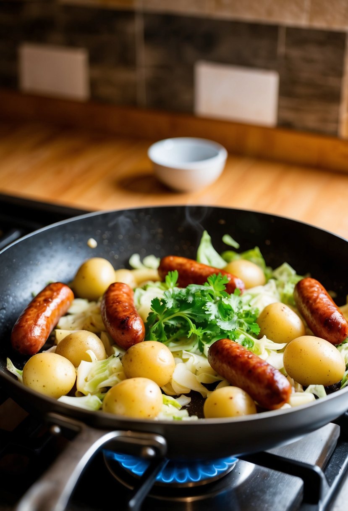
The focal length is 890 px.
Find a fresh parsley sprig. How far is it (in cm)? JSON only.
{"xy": [201, 314], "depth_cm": 69.9}
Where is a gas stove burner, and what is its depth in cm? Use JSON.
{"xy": [176, 469], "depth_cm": 63.7}
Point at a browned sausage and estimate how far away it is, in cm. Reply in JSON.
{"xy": [194, 272], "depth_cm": 76.2}
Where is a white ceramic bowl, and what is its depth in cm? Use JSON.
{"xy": [187, 162], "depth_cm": 103.6}
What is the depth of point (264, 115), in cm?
106.0
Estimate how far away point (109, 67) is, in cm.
115.3
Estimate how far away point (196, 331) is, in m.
0.695
